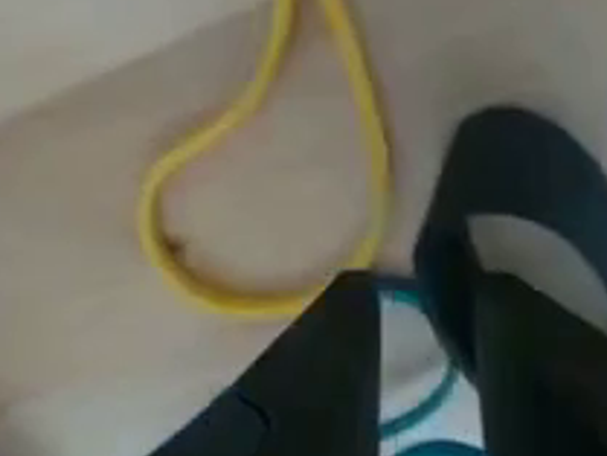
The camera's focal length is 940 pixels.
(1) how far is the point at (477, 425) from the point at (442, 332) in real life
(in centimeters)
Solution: Roughly 3.6 cm.
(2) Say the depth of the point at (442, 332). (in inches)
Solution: Roughly 4.6 in.
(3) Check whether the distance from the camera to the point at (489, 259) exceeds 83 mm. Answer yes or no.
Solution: Yes.
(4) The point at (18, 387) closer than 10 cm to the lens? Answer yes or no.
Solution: No.
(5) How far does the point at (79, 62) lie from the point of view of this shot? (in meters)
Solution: Roughly 0.124 m.
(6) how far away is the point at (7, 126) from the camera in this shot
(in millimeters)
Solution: Roughly 132 mm.
